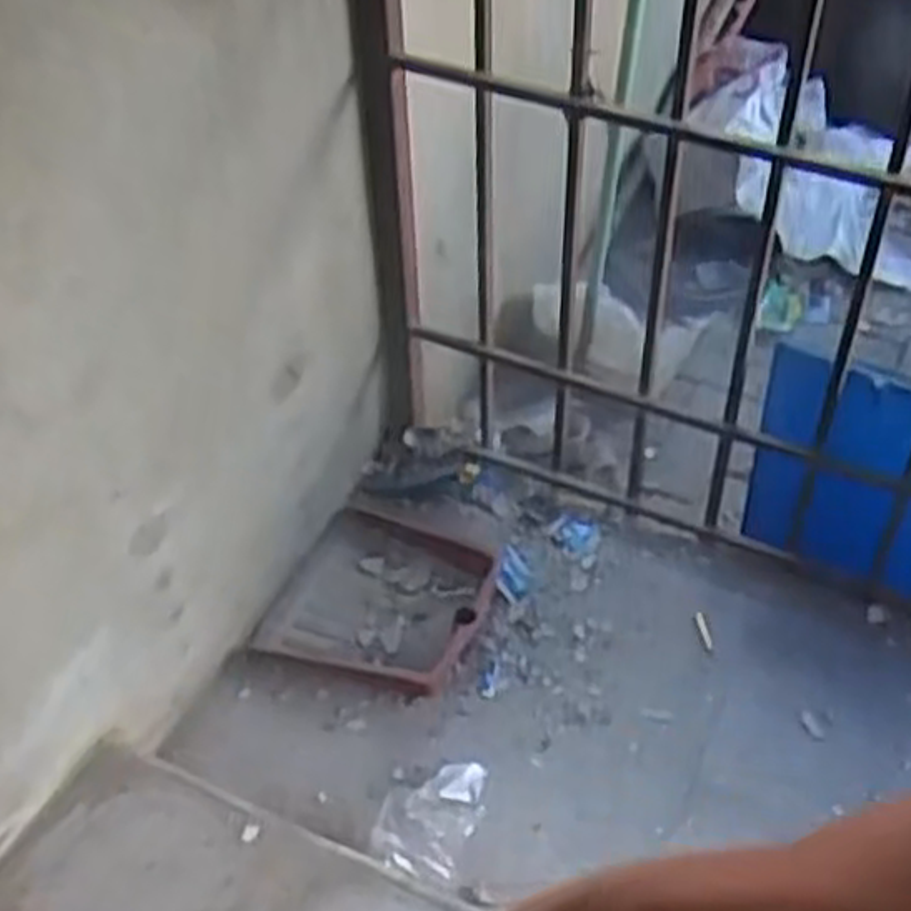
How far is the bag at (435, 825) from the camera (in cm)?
139.1
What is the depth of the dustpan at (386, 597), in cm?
159.5
